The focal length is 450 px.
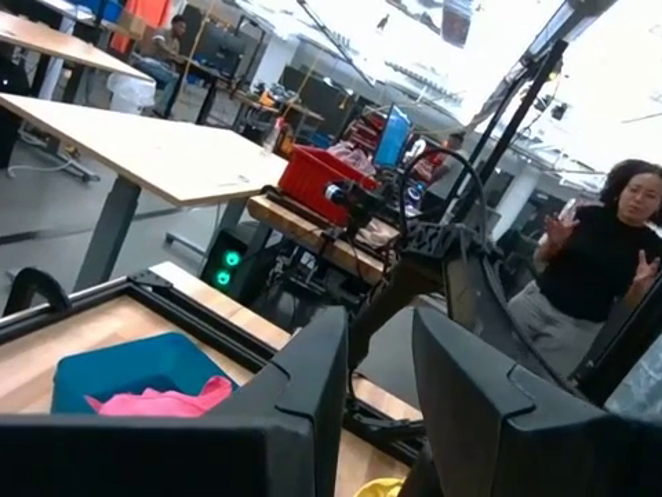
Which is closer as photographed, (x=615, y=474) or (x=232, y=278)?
(x=615, y=474)

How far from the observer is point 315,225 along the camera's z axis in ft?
6.253

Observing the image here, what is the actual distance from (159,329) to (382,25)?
207.00 inches

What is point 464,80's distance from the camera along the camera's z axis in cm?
507.5

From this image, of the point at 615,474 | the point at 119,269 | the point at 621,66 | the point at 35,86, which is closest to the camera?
the point at 615,474

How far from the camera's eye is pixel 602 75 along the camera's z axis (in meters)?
4.581

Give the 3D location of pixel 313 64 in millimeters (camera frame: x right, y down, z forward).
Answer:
(-199, -2153, 5238)

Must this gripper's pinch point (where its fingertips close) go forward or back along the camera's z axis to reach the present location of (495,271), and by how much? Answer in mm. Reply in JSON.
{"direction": "forward", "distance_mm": 306}

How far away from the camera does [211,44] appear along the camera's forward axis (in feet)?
16.391

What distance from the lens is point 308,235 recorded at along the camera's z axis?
1.832 meters

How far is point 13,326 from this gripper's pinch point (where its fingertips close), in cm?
65.2

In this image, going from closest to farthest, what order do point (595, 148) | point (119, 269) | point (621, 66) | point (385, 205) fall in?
point (385, 205) → point (119, 269) → point (621, 66) → point (595, 148)

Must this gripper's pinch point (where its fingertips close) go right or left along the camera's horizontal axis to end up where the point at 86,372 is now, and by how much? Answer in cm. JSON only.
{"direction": "left", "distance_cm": 30.4}

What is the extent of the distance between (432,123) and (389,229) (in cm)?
347.5

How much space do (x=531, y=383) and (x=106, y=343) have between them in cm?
71.0

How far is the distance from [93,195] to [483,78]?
416.6 cm

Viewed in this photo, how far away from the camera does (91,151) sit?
58.26 inches

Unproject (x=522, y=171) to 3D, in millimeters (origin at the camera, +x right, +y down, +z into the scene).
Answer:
(2195, -878, 5061)

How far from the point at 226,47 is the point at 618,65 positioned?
412.8 cm

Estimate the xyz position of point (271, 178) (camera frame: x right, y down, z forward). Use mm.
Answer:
(-315, -367, 2373)

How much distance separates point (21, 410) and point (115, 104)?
12.597 feet

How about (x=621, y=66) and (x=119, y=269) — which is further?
(x=621, y=66)

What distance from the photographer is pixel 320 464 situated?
0.220 feet

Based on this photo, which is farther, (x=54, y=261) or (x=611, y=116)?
(x=611, y=116)

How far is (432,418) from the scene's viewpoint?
3.57 inches

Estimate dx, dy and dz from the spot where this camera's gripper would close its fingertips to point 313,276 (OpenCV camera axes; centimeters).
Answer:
(-12.0, 15.8, 270.5)

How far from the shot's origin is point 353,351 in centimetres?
68.1
